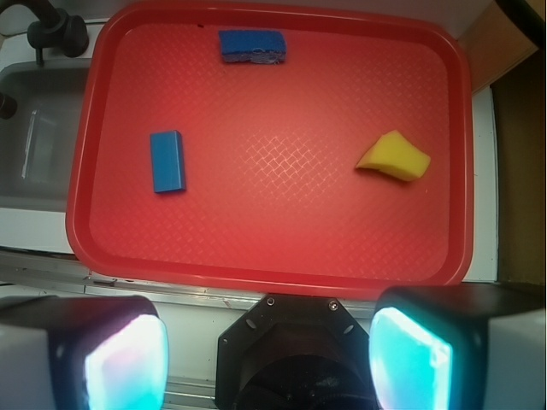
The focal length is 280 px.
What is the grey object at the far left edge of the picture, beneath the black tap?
A sink basin.

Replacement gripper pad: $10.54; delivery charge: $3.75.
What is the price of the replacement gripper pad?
The replacement gripper pad costs $10.54.

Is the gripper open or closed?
The gripper is open.

Determine the distance from point (x=123, y=272) to the block near (x=167, y=161). Reply in plain English.
The 3D distance between point (x=123, y=272) and the block near (x=167, y=161) comes to 5 inches.

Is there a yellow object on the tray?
Yes, there is a yellow object on the tray.

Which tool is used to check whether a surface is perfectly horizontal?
A spirit level.

